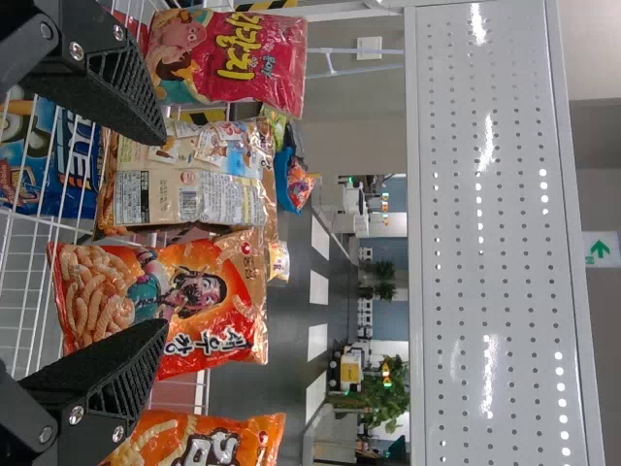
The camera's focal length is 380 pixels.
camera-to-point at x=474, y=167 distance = 46.1 cm
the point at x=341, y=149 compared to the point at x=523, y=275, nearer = the point at x=523, y=275
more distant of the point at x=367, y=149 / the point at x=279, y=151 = the point at x=367, y=149
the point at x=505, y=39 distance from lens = 48.2 cm
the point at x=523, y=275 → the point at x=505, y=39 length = 29.9 cm
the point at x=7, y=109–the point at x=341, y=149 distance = 178.9 cm
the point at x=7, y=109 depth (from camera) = 44.0 cm
